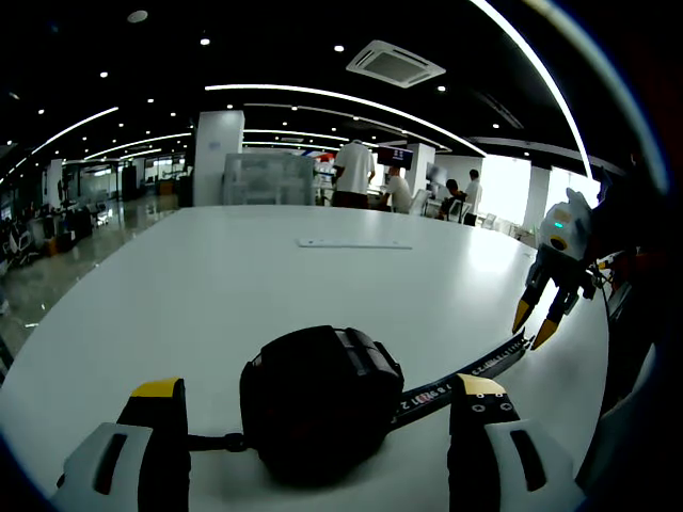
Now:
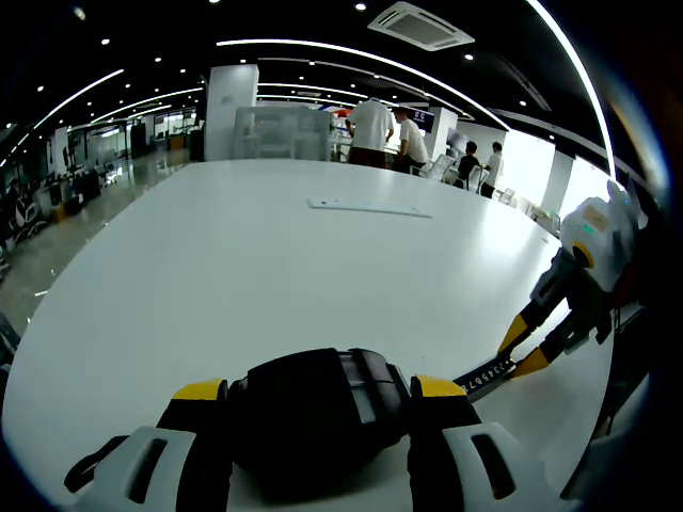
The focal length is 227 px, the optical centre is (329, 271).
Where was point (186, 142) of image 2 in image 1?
[175, 187]
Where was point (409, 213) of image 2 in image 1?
[394, 246]
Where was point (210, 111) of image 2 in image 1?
[199, 157]
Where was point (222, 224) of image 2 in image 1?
[216, 263]
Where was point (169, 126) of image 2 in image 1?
[158, 171]
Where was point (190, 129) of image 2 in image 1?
[179, 175]
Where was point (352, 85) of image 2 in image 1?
[333, 129]
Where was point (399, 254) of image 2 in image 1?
[388, 282]
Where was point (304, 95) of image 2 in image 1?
[288, 141]
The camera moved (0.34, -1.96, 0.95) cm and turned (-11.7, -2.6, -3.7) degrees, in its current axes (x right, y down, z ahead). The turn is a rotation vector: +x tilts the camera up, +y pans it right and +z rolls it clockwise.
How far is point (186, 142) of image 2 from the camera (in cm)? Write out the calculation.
In image 1: (175, 187)
Lens distortion: too large to triangulate
Estimated depth ≈ 392.6 cm
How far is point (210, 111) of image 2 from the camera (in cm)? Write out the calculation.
In image 1: (199, 157)
Lens distortion: too large to triangulate
Estimated depth ≈ 333.5 cm
